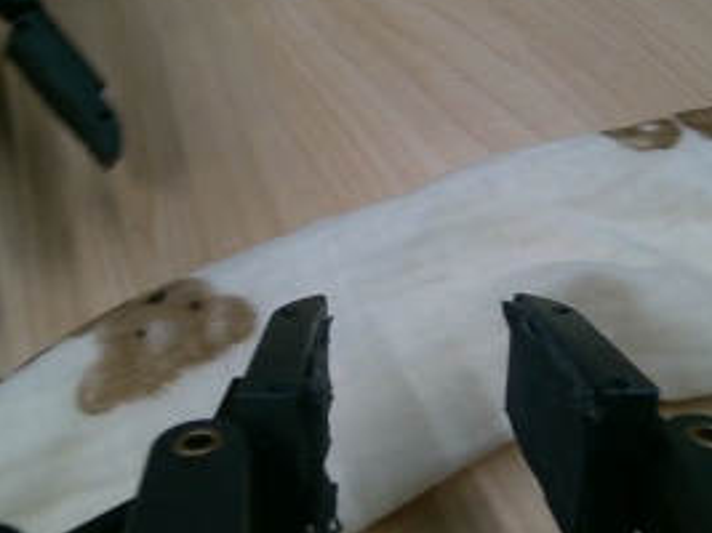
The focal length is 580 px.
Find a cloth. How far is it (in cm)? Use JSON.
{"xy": [553, 275], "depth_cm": 13.1}
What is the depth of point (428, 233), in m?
0.147
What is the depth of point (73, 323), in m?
0.161
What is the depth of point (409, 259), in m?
0.144
